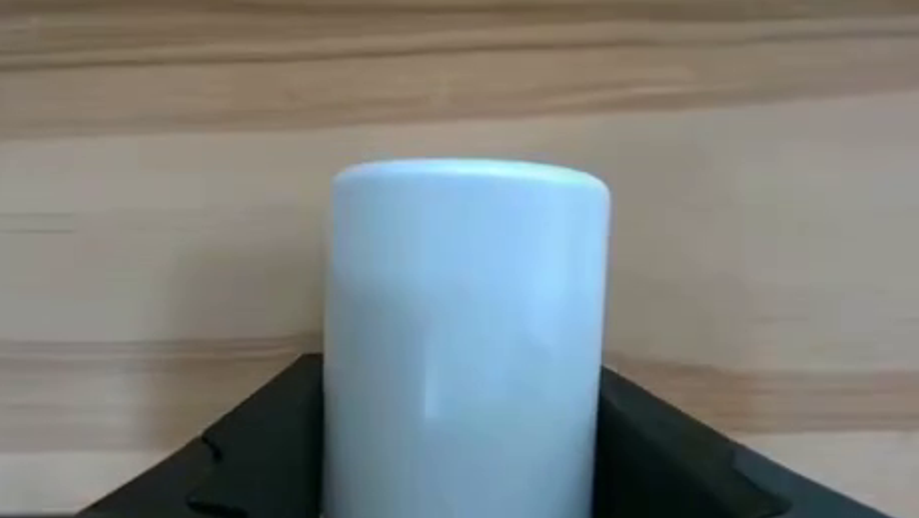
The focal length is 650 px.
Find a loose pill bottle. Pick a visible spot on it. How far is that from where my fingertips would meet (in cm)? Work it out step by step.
Where the fingertips would meet: at (457, 394), depth ≈ 11.0 cm
Loose pill bottle: at (468, 367), depth ≈ 7.9 cm
Forward = object depth − fingertip depth = 7.9 − 11.0 = -3.1 cm
Right of the fingertips ≈ -0.1 cm
Down from the fingertips ≈ -0.9 cm
Straight-line distance = √(forward² + right² + down²) = √((-3.1)² + (-0.1)² + (-0.9)²) = 3.2 cm
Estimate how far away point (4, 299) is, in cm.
11.8
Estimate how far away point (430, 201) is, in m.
0.079
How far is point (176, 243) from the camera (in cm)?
11.7
